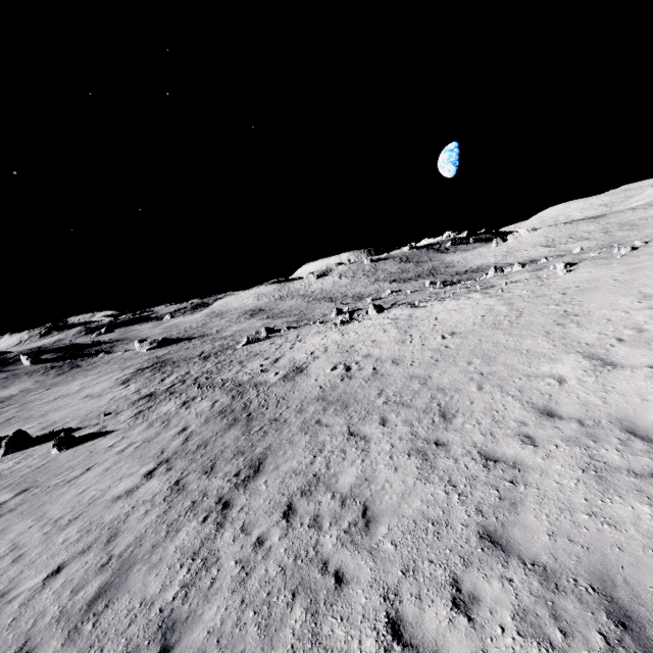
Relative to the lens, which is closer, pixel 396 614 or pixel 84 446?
pixel 396 614

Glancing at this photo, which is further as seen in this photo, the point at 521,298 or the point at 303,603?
the point at 521,298

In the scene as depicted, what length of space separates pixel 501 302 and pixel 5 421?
42.2 m

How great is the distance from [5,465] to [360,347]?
2073 cm

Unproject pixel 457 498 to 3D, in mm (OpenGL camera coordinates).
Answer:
(2665, -3495, -6637)

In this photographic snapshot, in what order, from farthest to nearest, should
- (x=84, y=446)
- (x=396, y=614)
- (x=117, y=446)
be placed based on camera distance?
(x=84, y=446) > (x=117, y=446) > (x=396, y=614)

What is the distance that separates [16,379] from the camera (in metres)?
63.2

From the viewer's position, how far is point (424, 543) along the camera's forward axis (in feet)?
19.3

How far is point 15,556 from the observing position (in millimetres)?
8859

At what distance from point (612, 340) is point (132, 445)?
63.3ft

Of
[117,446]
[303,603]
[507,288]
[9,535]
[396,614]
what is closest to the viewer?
[396,614]

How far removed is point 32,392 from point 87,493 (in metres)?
45.0

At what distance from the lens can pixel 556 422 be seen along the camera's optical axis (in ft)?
25.7

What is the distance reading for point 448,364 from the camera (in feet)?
43.4

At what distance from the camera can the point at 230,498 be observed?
8.89 m

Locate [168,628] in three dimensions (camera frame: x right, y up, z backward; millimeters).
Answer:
(-2748, -5256, -5691)

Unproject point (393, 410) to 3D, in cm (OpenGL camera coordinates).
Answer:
(227, -285, -1107)

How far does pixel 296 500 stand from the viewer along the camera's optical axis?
8.08 m

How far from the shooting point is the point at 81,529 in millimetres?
9336

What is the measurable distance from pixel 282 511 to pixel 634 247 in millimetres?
22225

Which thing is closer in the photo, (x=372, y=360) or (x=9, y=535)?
(x=9, y=535)

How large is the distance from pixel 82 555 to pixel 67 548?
817 millimetres

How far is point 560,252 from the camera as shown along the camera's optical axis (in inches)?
2520
